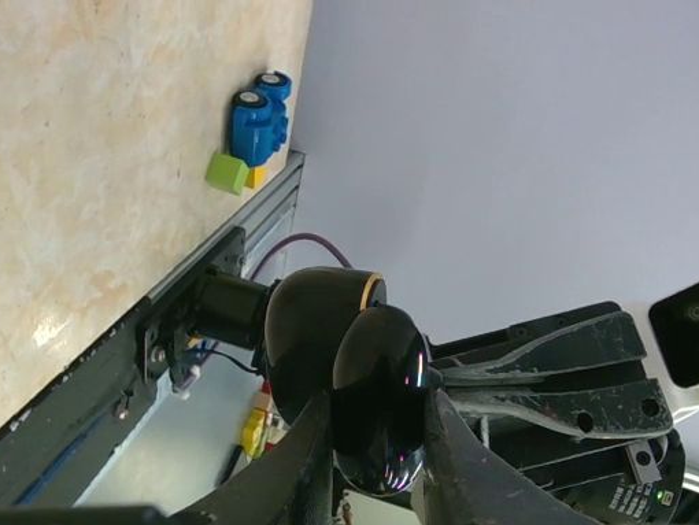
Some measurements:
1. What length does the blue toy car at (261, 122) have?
approximately 0.086 m
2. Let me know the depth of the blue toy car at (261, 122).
approximately 0.501 m
